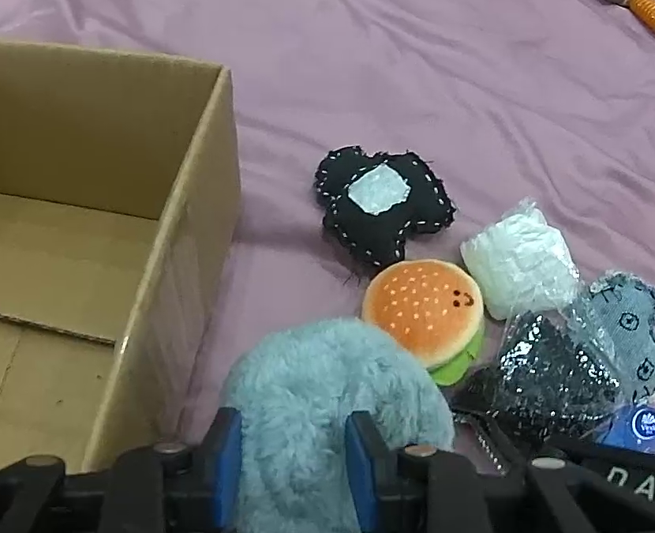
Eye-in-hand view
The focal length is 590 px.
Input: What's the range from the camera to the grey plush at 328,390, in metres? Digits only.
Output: 0.148
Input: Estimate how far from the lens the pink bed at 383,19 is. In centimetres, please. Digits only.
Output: 37.3
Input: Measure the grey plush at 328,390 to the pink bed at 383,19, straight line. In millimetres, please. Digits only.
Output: 303
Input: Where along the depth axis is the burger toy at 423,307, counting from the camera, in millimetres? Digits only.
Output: 221
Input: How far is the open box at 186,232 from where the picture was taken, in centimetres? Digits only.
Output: 17.4
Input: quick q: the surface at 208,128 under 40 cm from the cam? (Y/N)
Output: Y
